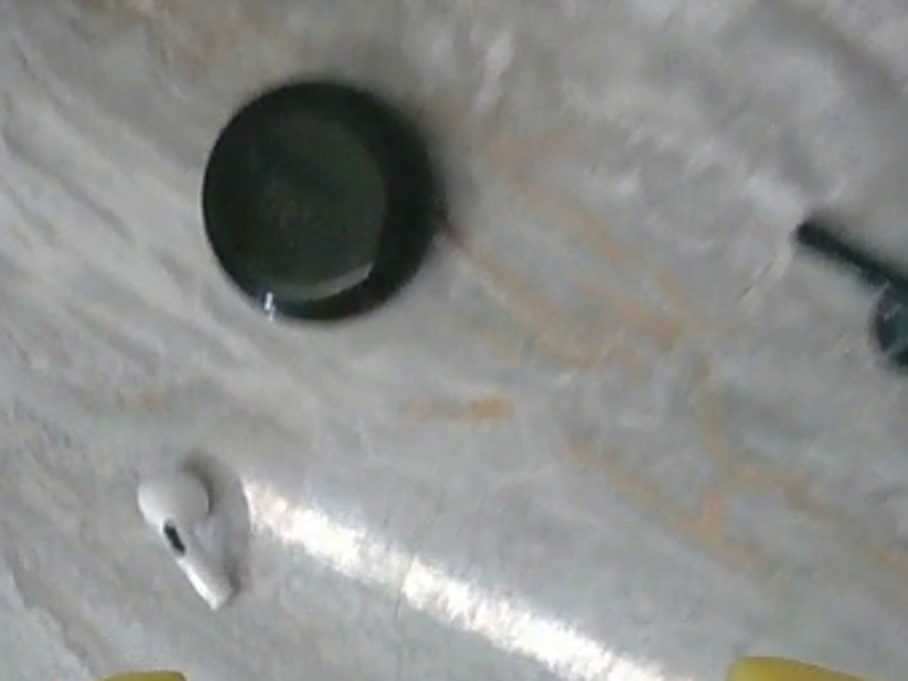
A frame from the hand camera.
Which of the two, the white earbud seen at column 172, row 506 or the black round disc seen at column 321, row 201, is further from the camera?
The white earbud

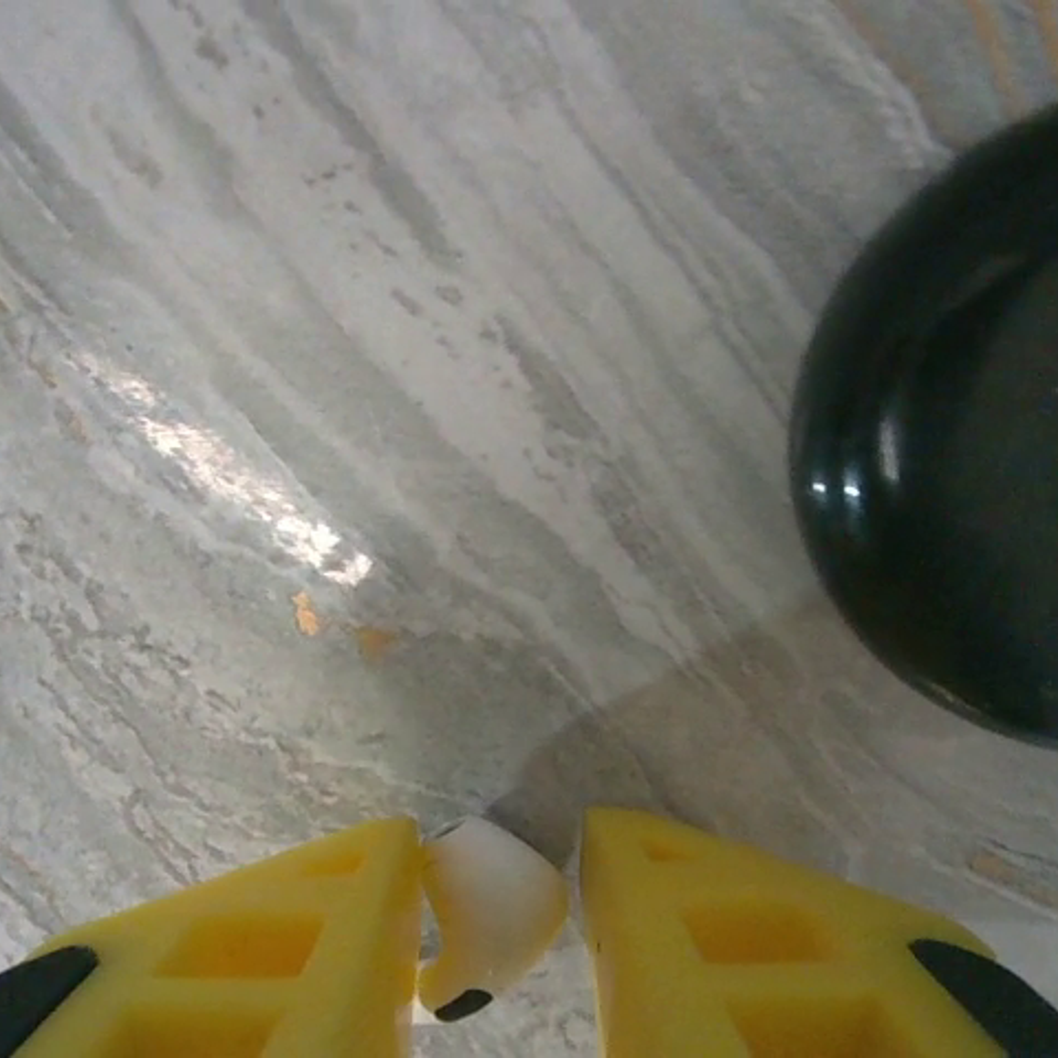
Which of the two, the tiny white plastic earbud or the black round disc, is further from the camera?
The tiny white plastic earbud

